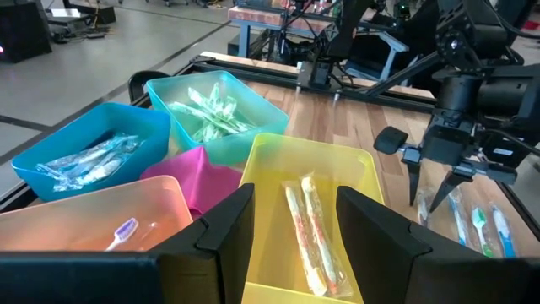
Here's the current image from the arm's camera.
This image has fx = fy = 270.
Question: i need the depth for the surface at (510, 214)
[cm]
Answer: approximately 44.9 centimetres

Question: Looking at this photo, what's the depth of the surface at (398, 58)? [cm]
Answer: approximately 182.6 centimetres

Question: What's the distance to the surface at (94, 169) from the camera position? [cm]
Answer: approximately 33.4 centimetres

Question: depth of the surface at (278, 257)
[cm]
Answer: approximately 33.7 centimetres

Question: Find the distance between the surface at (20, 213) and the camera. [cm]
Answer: approximately 28.2 centimetres

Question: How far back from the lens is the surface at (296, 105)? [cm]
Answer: approximately 68.5 centimetres

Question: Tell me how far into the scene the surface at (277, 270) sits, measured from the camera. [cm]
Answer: approximately 32.4 centimetres

